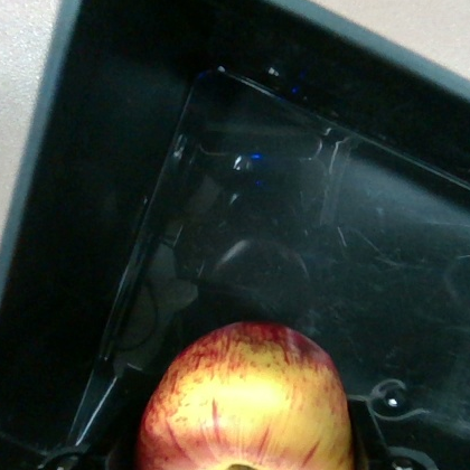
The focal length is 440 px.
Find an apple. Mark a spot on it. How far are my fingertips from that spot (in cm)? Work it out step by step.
Where the fingertips would meet: pixel (247, 432), depth ≈ 16.4 cm
Apple: pixel (243, 438), depth ≈ 12.2 cm
Ahead = object depth - fingertip depth = 12.2 - 16.4 = -4.2 cm
Right of the fingertips ≈ 0.2 cm
Down from the fingertips ≈ -1.5 cm
Straight-line distance = sqrt(ahead^2 + right^2 + down^2) = sqrt((-4.2)^2 + 0.2^2 + (-1.5)^2) = 4.5 cm
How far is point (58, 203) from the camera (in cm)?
11.4
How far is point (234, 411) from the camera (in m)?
0.12
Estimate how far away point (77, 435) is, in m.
0.23
